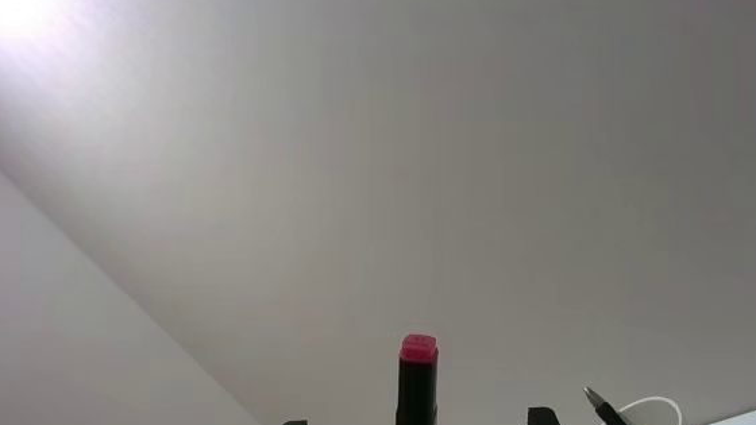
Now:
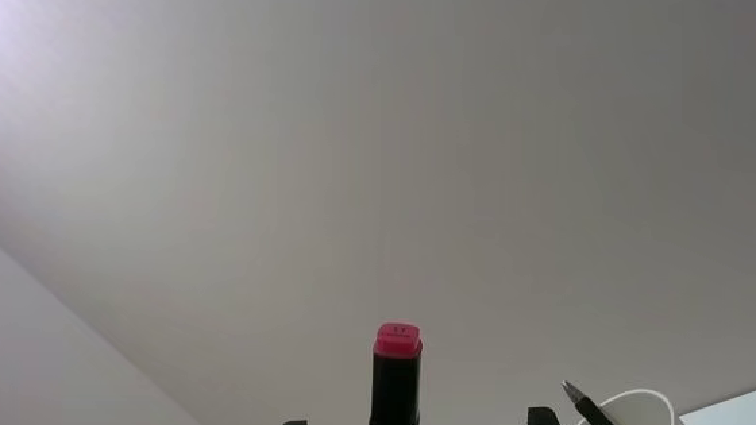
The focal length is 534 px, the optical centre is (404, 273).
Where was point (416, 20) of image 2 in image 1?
[450, 56]
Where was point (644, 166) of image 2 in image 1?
[663, 189]
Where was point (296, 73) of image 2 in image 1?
[341, 101]
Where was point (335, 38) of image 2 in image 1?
[377, 71]
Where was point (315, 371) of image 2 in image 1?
[355, 373]
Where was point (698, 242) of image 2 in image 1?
[716, 259]
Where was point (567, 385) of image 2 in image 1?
[588, 390]
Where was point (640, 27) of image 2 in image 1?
[656, 63]
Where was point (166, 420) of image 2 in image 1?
[218, 415]
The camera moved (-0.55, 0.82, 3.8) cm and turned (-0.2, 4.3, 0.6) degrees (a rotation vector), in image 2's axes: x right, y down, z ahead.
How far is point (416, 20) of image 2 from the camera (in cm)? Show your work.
Same point in image 1: (450, 56)
Lens distortion: small
Without the rotation = (450, 56) rotated by (0.2, -4.3, -0.6) degrees = (408, 54)
Parallax in y = 54 - 20 = 34 px
Pixels from centre = 54 - 273 = -219 px
Depth = (focal length * move down - pixels from centre * move ahead) / parallax = (534 * 0.82 - (-219) * 3.8) / 34 = (437.88 - (-832.2)) / 34 = 1270.08 / 34 = 37.4 cm
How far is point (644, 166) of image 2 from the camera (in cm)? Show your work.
Same point in image 1: (663, 189)
Lens distortion: small
Without the rotation = (663, 189) rotated by (0.2, -4.3, -0.6) degrees = (614, 187)
Parallax in x = 614 - 644 = -30 px
Pixels from centre = 614 - 404 = 210 px
Depth = (focal length * move right - pixels from centre * move ahead) / parallax = (534 * (-0.55) - 210 * 3.8) / (-30) = (-293.7 - 798) / (-30) = -1091.7 / (-30) = 36.4 cm
